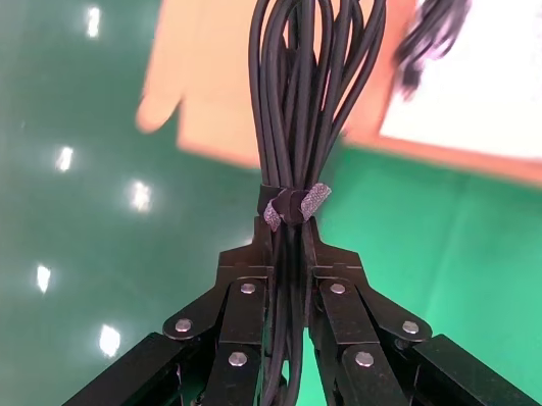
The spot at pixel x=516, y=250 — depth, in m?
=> 0.304 m
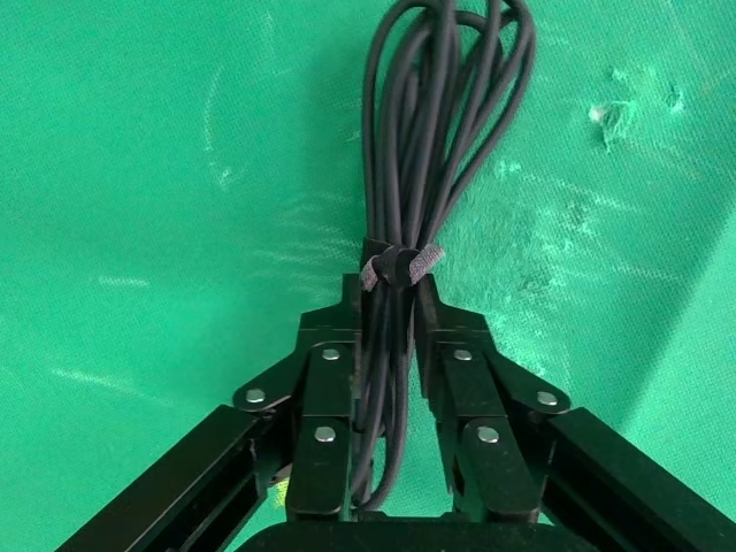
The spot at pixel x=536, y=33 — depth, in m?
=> 0.165 m
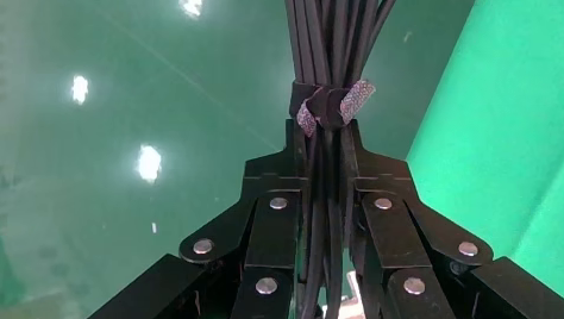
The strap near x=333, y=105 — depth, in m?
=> 0.151 m
